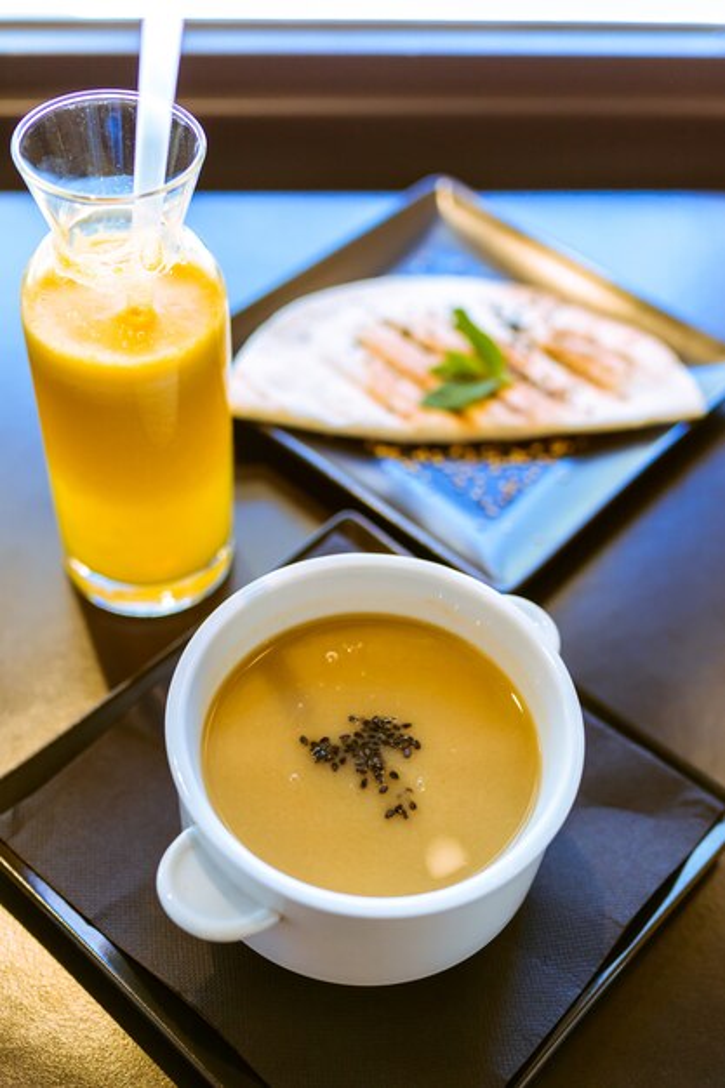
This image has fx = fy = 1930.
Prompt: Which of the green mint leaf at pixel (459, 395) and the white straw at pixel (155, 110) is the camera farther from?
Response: the green mint leaf

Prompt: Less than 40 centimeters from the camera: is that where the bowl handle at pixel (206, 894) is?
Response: no

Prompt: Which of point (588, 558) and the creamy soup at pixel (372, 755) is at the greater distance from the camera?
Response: point (588, 558)

